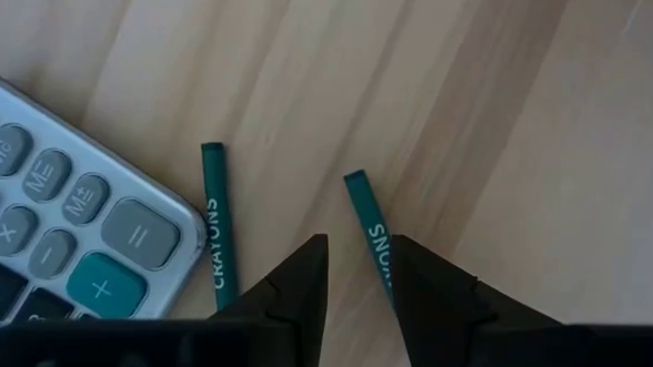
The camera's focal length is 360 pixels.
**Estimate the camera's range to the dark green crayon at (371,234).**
121 millimetres

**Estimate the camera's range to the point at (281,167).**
130 millimetres

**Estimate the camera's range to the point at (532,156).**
122 millimetres

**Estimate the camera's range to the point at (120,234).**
118 millimetres

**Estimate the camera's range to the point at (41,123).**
116 millimetres

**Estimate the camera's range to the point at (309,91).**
128 millimetres

